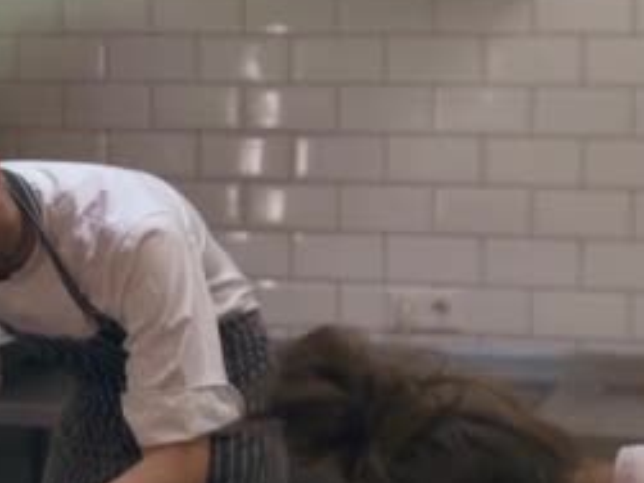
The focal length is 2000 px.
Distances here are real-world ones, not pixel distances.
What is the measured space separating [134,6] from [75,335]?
68.7 inches

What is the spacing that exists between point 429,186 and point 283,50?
1.49 feet

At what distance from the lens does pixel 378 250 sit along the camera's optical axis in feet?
14.8

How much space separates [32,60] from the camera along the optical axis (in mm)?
4688

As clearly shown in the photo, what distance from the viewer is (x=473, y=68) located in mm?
4420

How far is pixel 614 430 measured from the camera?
3800 millimetres

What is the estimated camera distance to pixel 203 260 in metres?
3.17

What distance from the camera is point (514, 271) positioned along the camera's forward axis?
4.43 m

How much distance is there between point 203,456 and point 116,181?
46cm

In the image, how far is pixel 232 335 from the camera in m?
3.20

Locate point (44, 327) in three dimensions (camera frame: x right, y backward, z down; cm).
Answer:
(-42, -301, 13)

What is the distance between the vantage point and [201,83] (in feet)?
15.0

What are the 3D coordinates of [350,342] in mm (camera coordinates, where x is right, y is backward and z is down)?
(25, -1763, 89)

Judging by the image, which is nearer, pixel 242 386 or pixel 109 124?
pixel 242 386

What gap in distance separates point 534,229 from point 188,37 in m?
0.90

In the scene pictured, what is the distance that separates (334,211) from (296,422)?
9.16ft

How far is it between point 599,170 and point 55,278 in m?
1.76

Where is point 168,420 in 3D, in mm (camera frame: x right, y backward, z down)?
(-215, -2788, 250)

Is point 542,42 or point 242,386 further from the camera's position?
point 542,42

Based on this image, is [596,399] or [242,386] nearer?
[242,386]

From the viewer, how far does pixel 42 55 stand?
468 cm
